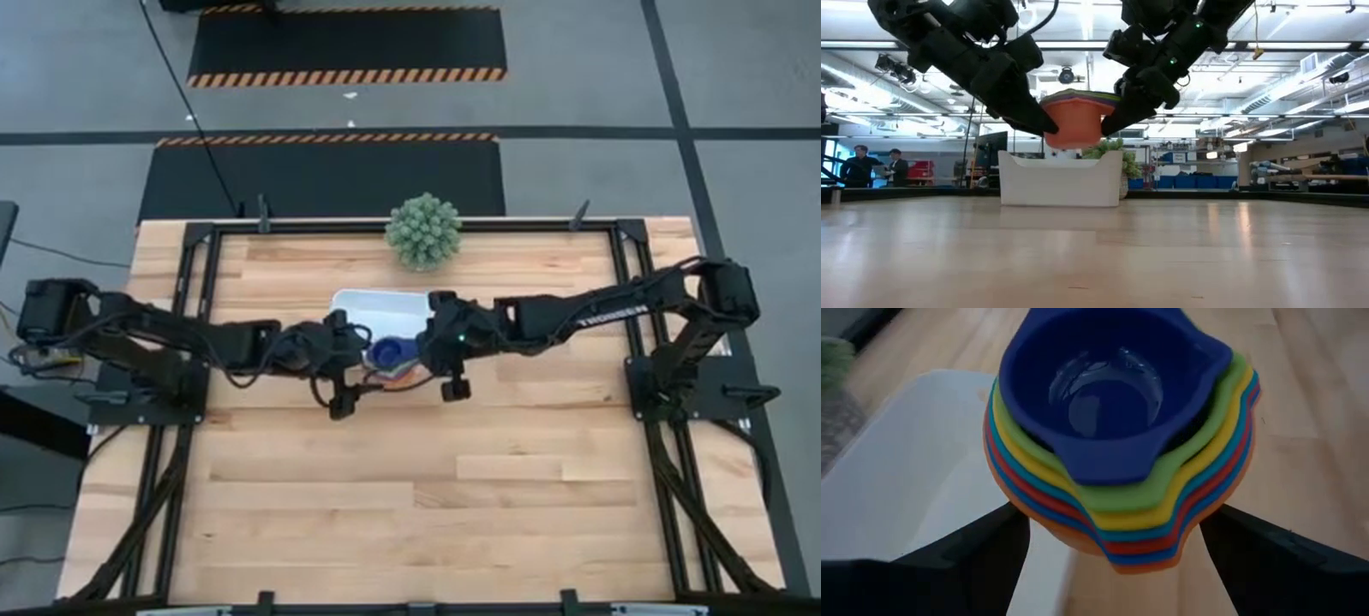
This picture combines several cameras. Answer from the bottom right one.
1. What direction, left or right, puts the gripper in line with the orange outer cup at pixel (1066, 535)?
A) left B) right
A)
